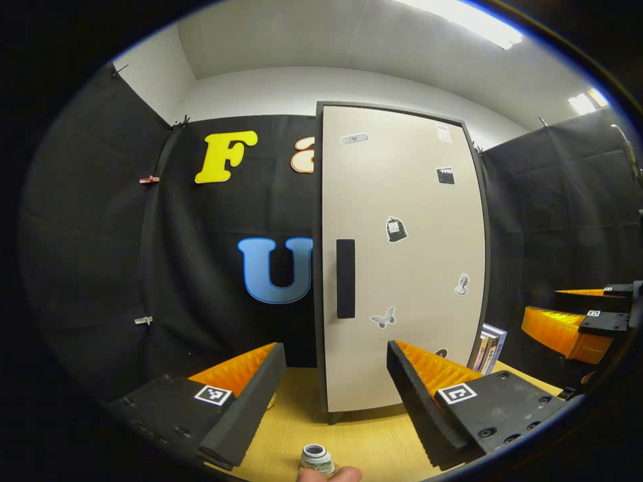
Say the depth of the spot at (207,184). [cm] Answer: 68.0
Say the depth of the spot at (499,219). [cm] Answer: 67.7
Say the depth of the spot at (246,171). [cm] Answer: 68.7
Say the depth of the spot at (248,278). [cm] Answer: 67.9
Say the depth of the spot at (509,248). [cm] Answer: 65.3
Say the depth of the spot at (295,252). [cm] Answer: 68.8
